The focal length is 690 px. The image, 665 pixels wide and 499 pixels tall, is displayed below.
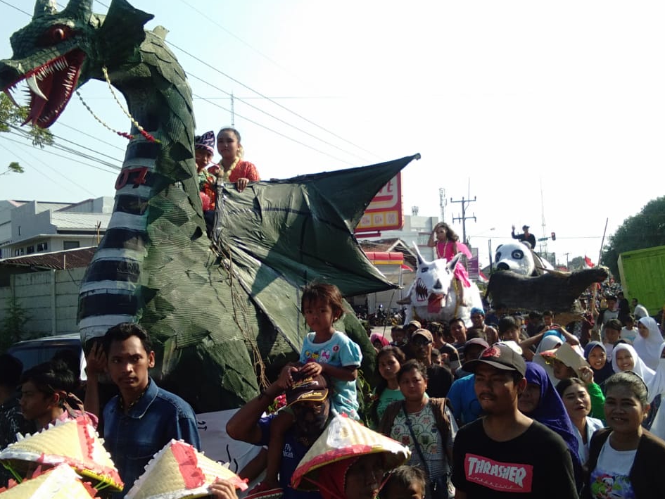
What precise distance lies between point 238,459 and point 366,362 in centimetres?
171

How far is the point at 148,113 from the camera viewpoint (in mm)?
5070

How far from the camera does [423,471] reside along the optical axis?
305 cm

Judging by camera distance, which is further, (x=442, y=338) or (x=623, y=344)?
(x=442, y=338)

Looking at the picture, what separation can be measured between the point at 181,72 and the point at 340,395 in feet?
10.2

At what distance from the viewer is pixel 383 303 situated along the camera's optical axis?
31.5 metres

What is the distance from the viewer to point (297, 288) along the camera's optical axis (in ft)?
17.4

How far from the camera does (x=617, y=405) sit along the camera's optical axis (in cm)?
263

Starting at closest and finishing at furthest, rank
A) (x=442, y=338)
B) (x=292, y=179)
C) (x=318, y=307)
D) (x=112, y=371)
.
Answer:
1. (x=112, y=371)
2. (x=318, y=307)
3. (x=292, y=179)
4. (x=442, y=338)

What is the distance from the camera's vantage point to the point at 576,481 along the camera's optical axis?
271cm

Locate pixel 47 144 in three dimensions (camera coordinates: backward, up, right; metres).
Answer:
(-13.05, 1.96, -5.35)

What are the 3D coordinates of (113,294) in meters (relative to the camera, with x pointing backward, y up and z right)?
(-4.40, -0.29, -1.39)

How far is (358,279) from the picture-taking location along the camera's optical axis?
596 centimetres

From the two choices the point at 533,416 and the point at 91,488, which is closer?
the point at 91,488

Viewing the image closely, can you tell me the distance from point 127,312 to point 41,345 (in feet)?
13.4

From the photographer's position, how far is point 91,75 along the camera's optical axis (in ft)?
16.2

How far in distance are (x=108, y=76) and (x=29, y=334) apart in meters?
12.1

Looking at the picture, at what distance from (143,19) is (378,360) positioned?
2.87 m

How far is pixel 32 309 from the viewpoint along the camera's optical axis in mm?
15565

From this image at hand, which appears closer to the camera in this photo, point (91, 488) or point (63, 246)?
point (91, 488)

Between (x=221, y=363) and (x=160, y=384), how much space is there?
380 mm

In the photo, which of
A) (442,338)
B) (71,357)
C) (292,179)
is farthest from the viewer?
(442,338)

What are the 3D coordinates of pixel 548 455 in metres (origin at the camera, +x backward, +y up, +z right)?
(-2.27, -0.69, 0.72)
